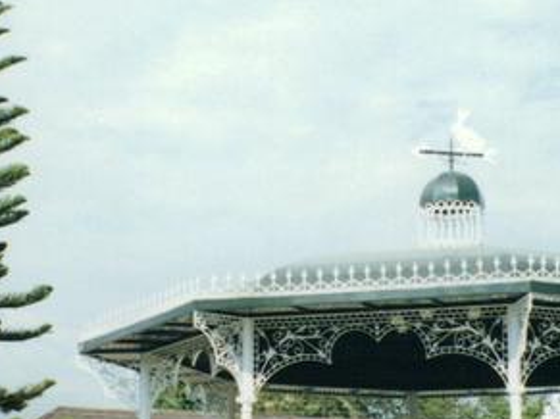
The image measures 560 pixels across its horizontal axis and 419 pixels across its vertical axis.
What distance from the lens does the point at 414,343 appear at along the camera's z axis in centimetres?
1510

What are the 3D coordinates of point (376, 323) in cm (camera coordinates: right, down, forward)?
(95, 113, 1308)

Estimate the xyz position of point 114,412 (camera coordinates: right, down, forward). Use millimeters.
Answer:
(-5448, 6689, 43719)

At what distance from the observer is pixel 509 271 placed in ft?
43.2

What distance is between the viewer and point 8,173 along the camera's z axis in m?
14.7

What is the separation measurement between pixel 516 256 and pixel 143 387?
493cm

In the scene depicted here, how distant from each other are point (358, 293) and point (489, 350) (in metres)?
1.43

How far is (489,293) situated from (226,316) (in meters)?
2.67

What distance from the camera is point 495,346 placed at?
41.9 feet

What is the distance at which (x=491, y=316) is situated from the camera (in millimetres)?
12898

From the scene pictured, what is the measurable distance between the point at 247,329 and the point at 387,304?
145 centimetres

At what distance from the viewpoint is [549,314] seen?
12.9 m

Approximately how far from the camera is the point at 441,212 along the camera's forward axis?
14.6 meters

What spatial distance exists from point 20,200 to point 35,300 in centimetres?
124

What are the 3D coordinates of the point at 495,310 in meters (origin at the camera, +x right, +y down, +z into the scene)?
(2.09, 0.97, 12.75)

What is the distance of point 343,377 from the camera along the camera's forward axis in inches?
676

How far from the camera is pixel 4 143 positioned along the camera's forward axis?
14379 millimetres

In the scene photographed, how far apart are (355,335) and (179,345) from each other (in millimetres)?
1945
